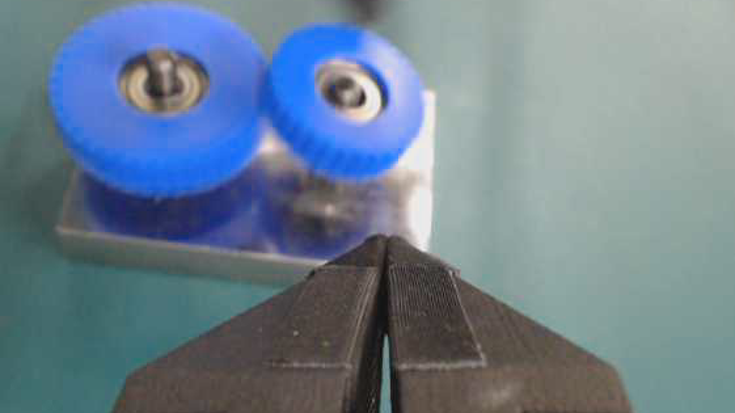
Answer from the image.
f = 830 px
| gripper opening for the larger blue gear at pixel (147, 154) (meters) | 0.076 |
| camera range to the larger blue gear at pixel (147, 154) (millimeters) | 294 |
